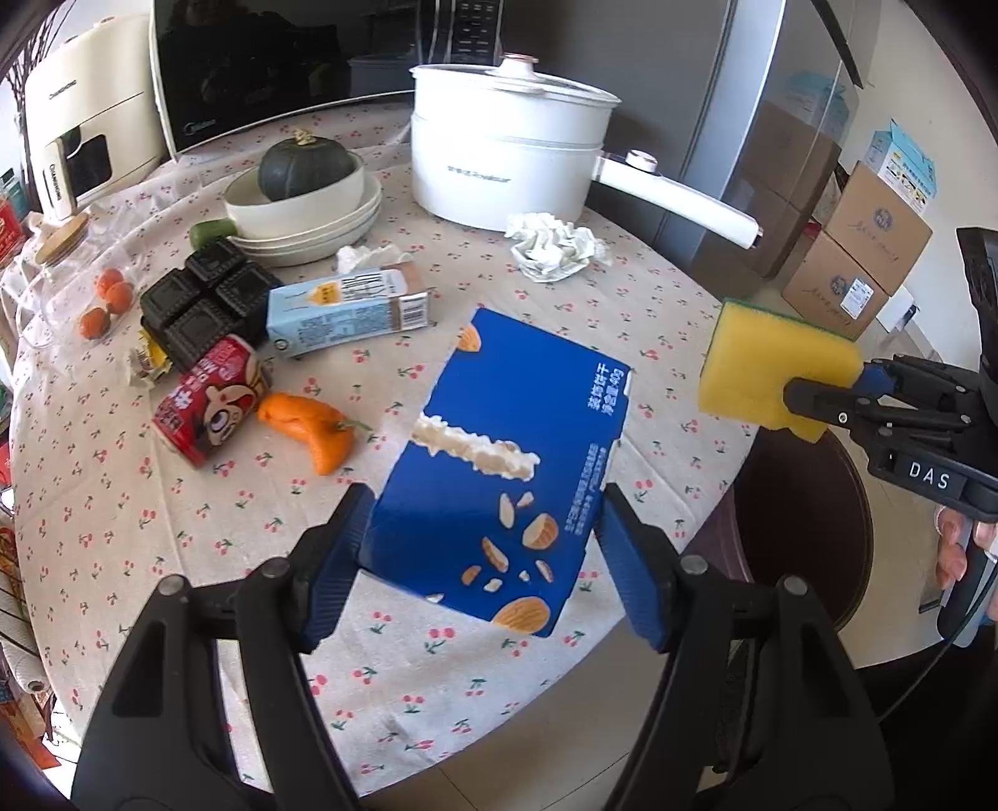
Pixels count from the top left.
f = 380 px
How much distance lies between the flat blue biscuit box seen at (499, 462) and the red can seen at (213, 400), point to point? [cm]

It comes to 19.6 cm.

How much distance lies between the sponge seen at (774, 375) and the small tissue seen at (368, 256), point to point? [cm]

It comes to 30.0 cm.

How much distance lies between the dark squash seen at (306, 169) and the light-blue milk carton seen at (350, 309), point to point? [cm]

It comes to 17.2 cm.

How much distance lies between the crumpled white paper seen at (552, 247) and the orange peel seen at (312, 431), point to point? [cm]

It comes to 24.8 cm.

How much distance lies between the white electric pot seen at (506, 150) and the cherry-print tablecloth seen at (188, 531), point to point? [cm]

It comes to 40.2 cm.

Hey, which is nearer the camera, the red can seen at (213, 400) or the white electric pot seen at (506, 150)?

Closer: the red can

